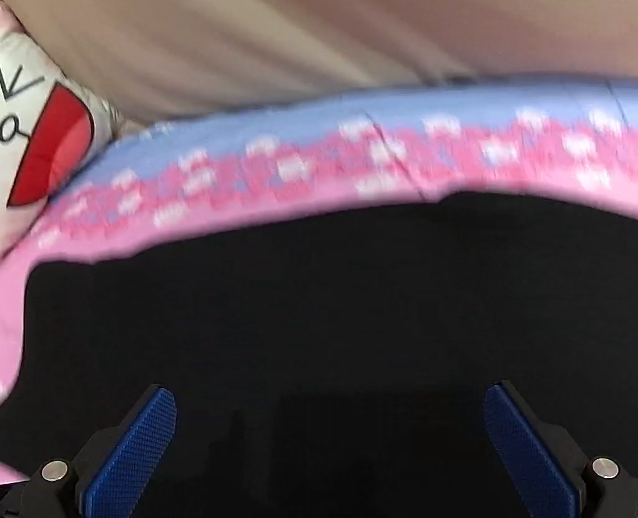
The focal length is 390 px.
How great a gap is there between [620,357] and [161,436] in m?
0.21

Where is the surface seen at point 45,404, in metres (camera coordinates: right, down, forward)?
(-0.164, 0.084, 0.175)

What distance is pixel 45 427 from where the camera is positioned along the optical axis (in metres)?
0.17

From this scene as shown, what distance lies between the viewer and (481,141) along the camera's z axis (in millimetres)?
319

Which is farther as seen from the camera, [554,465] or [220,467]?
[220,467]

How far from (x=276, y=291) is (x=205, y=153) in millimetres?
274

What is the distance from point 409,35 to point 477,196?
226 mm

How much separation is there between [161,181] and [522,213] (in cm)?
35.4

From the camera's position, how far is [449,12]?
0.979ft

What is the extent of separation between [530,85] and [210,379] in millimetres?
443

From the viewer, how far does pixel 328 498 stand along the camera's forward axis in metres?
0.14

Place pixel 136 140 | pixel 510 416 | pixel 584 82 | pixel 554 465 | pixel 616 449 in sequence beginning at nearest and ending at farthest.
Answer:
pixel 554 465 → pixel 510 416 → pixel 616 449 → pixel 584 82 → pixel 136 140

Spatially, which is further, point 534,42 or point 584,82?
point 584,82

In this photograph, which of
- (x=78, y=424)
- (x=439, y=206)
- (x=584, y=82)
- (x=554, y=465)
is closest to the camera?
(x=554, y=465)

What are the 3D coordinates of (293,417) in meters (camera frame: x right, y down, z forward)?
(-0.012, 0.072, 0.164)

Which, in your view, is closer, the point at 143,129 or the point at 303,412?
the point at 303,412

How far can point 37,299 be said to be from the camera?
215mm

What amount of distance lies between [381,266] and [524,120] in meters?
0.26

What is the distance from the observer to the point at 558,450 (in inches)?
2.72

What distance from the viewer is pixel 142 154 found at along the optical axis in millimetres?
469

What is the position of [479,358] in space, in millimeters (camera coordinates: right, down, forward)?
(76, 46, 166)

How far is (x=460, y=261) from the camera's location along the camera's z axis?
0.20 m

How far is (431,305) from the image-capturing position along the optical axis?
0.620ft
